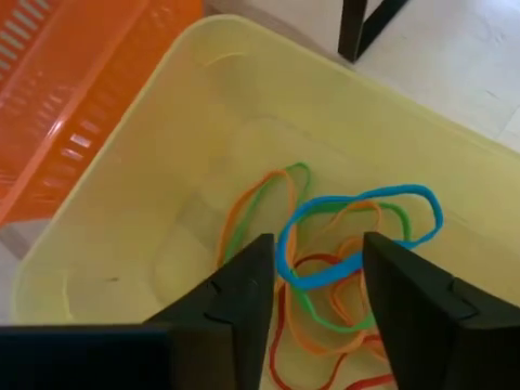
Robot self-check: advance 6 cm in gripper direction; still short of the orange tray at column 54, row 59? True or false? Answer: true
How far does the arm still need to advance before the fingertips are even with the yellow tray at column 247, row 107, in centimetres? Answer: about 9.7 cm
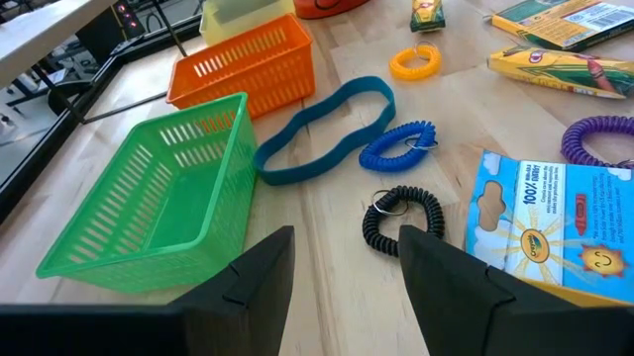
Robot self-check: advance 60 cm in gripper direction; still short of the orange tray at column 228, row 62? True or false? Answer: false
How far does the arm still need to advance before the fingertips are even with the black coil at column 412, row 194, in centimetres? Answer: about 9.3 cm
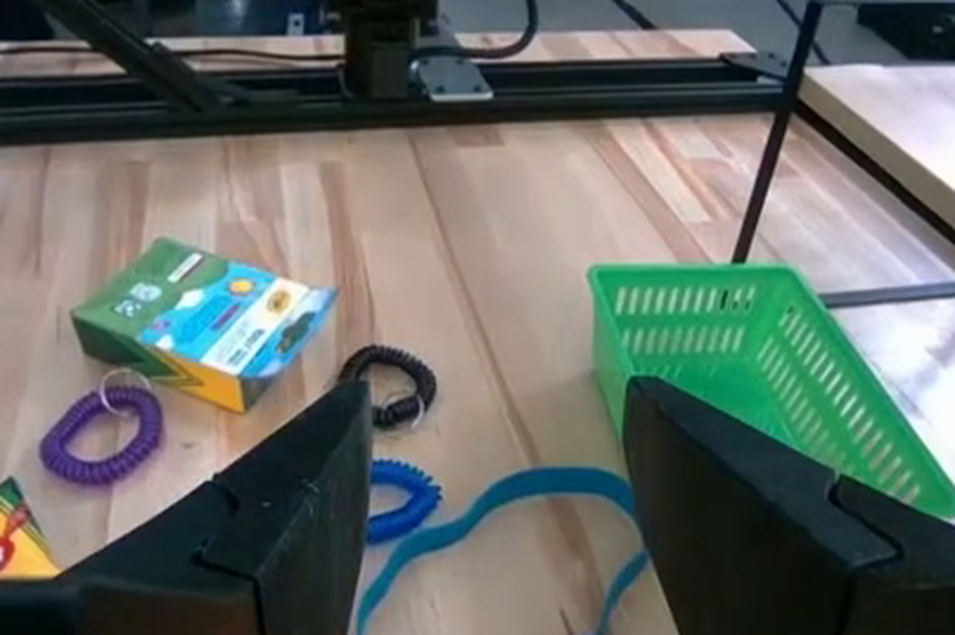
Robot self-check: advance 10 cm in gripper direction; still short of the purple coil? True or false? Answer: true
